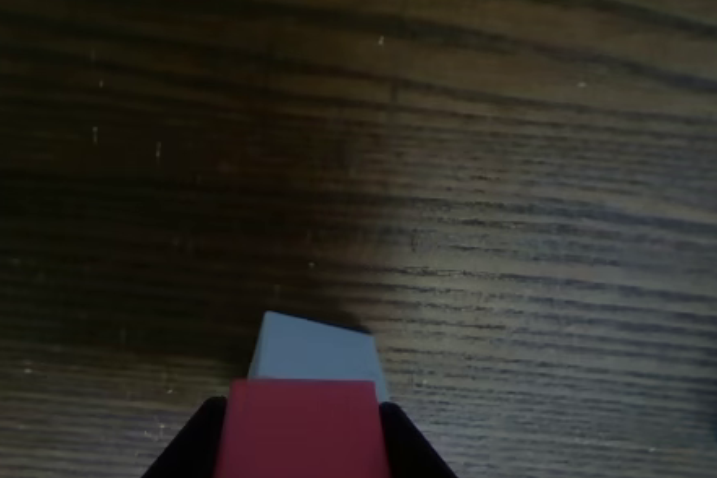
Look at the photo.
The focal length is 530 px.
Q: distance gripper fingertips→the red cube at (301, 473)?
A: ~2.4 centimeters
